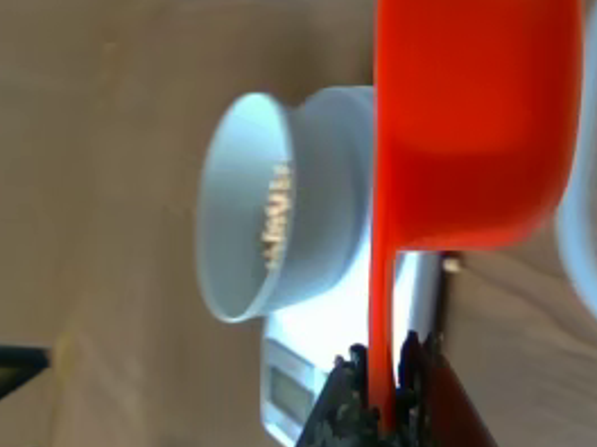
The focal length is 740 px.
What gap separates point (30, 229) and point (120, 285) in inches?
10.42

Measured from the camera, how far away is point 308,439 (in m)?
0.081

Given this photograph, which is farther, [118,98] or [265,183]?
[118,98]

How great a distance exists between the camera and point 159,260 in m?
0.783

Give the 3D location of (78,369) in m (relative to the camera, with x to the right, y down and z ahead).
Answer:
(-0.293, 0.194, 1.044)

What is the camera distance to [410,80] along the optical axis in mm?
87

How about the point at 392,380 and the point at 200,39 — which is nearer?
the point at 392,380

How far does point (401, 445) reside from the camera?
0.077 meters

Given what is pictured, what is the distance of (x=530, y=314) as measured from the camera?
1.026 feet

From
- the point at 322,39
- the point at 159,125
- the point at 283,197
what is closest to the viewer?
the point at 283,197

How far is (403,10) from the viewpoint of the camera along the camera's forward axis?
87 millimetres

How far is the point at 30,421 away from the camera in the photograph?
3.729 ft

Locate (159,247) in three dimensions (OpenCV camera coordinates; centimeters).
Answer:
(-14.2, 2.3, 78.8)

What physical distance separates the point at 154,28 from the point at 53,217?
352 millimetres

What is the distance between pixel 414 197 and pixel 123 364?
0.814 m

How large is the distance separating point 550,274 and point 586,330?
1.14 inches

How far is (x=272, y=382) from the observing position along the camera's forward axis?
1.600ft

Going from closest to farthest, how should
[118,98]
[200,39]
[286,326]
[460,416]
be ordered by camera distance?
[460,416]
[286,326]
[200,39]
[118,98]

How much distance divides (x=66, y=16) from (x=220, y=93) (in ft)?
1.683

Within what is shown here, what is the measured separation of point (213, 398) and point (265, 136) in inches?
11.10

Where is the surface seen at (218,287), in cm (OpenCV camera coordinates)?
(-4.3, 3.5, 41.9)

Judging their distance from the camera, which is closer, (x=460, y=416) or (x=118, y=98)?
(x=460, y=416)

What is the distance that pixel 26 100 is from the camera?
1.073 metres
